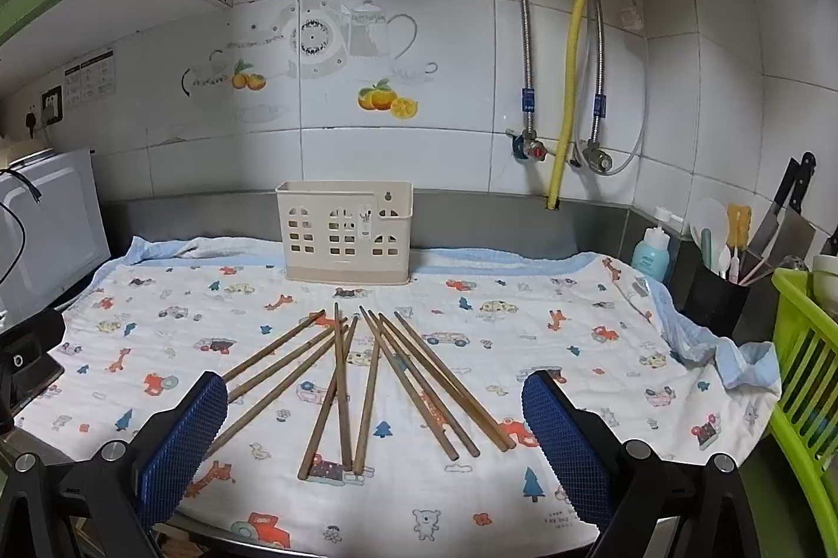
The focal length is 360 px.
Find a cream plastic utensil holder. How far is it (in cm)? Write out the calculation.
Pixel: (344, 232)
Edges: (281, 232), (409, 232)
Size in pixels = 409 - 281 = 128 px
Real size ≈ 18.9 cm
Distance from the camera = focal length · real size / size in pixels = 360 · 18.9 / 128 = 53.2 cm
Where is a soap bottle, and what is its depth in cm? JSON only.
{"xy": [652, 258], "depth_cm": 45.8}
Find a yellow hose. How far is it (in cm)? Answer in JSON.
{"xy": [560, 154], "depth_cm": 55.9}
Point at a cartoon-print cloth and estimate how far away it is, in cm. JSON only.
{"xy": [160, 322], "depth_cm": 44.7}
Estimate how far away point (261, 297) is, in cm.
51.3
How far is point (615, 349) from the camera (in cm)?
38.2
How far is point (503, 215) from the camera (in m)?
0.615
